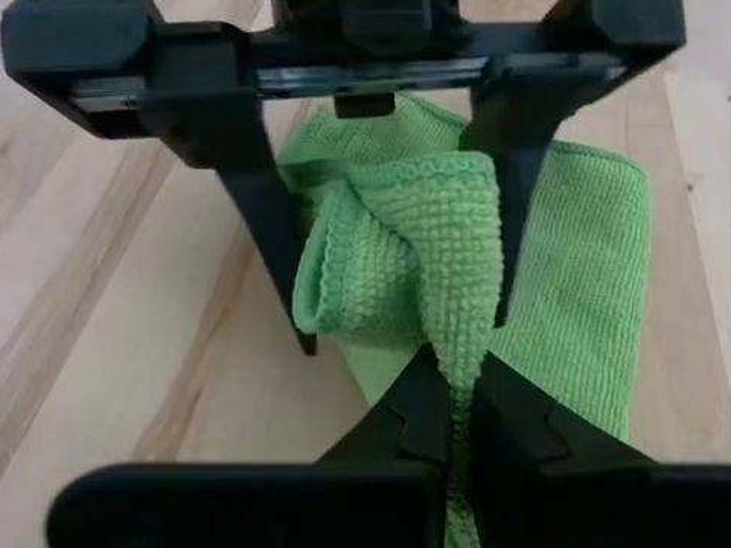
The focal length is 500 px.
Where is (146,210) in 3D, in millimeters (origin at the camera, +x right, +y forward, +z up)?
(-88, 205, 26)

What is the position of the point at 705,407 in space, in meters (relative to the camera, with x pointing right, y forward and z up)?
(0.123, 0.168, -0.048)

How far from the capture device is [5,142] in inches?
8.74

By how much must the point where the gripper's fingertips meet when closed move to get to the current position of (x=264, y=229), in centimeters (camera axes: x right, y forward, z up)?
(-4.6, 3.0, 3.1)

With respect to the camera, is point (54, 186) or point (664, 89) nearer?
point (54, 186)

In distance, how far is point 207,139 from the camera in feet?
0.43

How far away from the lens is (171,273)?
0.19 m

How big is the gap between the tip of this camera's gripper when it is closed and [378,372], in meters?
0.06

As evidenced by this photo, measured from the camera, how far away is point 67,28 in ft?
0.39

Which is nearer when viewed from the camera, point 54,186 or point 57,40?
point 57,40

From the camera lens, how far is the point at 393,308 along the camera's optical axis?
110 mm

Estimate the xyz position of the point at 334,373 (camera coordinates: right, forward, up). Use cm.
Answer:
(-1.1, 17.1, -3.4)

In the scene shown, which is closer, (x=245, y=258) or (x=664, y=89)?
(x=245, y=258)

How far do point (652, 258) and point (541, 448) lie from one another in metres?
0.18

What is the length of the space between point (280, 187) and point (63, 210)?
0.12m

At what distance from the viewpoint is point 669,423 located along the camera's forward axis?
0.17m

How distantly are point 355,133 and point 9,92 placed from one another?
16.2 cm

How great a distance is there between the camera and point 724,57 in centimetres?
28.4

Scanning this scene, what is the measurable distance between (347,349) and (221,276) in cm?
5.7

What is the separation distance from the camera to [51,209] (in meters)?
0.20

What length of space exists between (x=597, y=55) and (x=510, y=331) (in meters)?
0.09

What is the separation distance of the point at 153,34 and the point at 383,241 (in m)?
0.08

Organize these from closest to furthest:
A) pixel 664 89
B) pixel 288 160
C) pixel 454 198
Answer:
pixel 454 198
pixel 288 160
pixel 664 89

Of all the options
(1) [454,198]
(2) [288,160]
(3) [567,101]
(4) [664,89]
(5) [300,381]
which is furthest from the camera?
(4) [664,89]

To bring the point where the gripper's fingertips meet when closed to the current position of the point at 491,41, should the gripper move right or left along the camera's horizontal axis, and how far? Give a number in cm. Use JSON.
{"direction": "right", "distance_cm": 2.0}

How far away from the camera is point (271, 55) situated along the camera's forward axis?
0.14 m

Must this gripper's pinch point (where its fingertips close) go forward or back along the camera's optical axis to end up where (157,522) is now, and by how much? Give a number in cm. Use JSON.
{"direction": "back", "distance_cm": 7.1}
